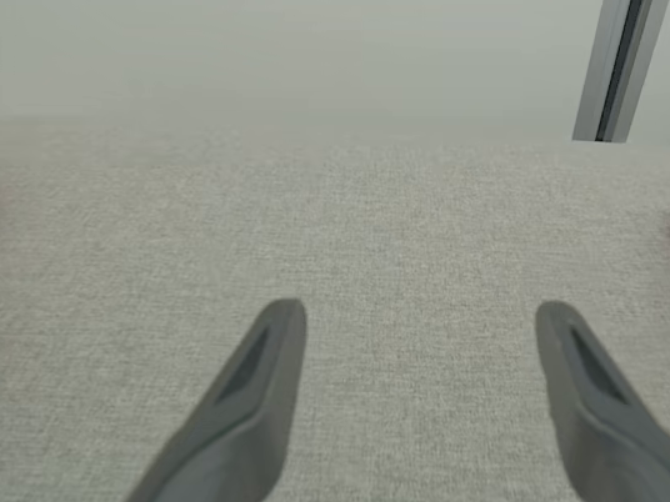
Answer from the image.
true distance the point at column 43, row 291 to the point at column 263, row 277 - 8.6cm
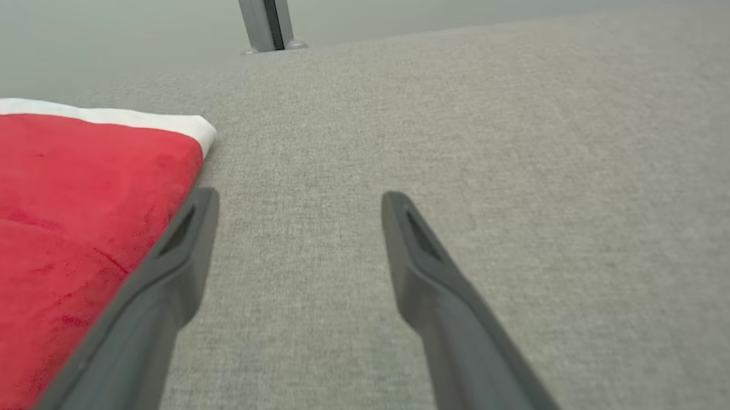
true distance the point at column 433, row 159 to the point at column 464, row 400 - 15.5cm
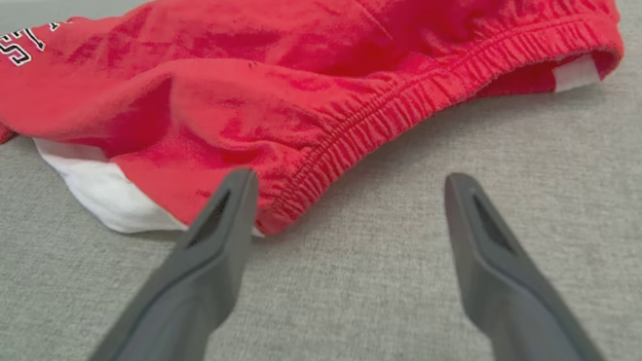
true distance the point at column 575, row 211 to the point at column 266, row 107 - 11.5cm
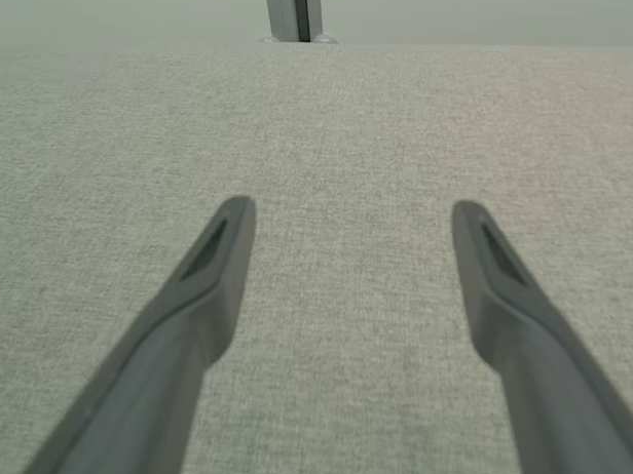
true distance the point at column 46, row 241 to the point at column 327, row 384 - 13.6cm
